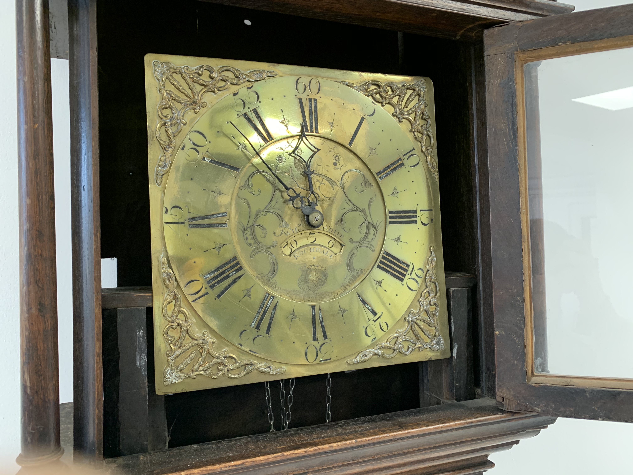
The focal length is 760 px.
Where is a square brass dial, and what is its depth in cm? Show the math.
Position in the image: (289, 222)
Endpoints: (261, 64), (320, 371)
Size in the image = √((320 − 261)² + (371 − 64)²) = 313 px
Real size ≈ 31.3 cm
Distance = focal length × real size / size in the image = 760 × 31.3 / 313 = 76.0 cm
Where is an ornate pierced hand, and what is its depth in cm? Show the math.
Position in the image: (311, 196)
Endpoints: (301, 124), (312, 227)
Size in the image = √((312 − 301)² + (227 − 124)²) = 104 px
Real size ≈ 10.4 cm
Distance = focal length × real size / size in the image = 760 × 10.4 / 104 = 76.0 cm
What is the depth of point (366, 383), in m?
0.853
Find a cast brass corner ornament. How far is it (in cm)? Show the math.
Position in the image: (197, 344)
Endpoints: (161, 256), (231, 378)
Size in the image = √((231 − 161)² + (378 − 256)²) = 141 px
Real size ≈ 13.3 cm
Distance = focal length × real size / size in the image = 760 × 13.3 / 141 = 71.7 cm
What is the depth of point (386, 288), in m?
0.798
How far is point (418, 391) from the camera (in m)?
0.868
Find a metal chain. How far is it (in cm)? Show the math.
Position in the image: (289, 405)
Endpoints: (285, 429), (293, 377)
Size in the image = √((293 − 285)² + (429 − 377)²) = 53 px
Real size ≈ 5.5 cm
Distance = focal length × real size / size in the image = 760 × 5.5 / 53 = 78.9 cm
